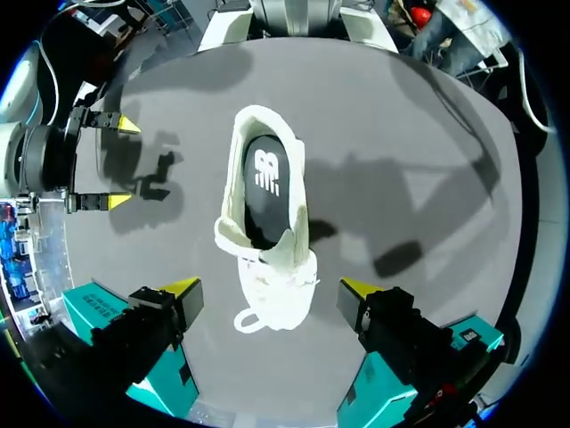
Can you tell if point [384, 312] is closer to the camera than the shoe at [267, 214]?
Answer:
Yes.
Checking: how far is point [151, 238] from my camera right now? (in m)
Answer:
About 0.309 metres.
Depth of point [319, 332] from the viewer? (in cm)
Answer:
About 27.5 centimetres.
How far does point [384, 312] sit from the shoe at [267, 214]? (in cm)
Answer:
About 19.4 centimetres.
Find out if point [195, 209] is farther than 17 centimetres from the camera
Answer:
Yes.
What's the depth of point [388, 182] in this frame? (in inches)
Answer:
About 10.1 inches.
